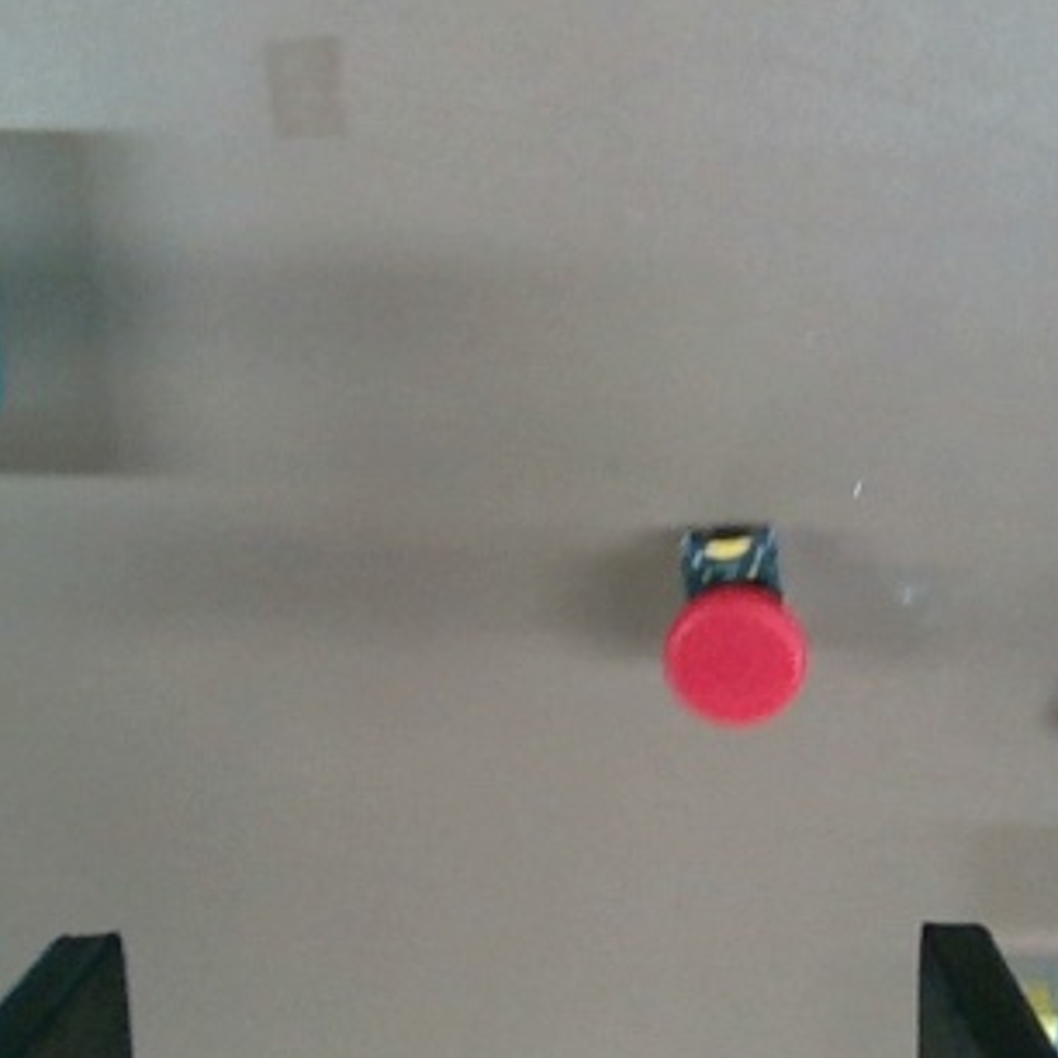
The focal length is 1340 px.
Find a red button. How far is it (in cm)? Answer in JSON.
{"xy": [731, 644], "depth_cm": 35.9}
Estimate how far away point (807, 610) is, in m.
0.44
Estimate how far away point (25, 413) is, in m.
0.44
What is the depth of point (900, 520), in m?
0.43
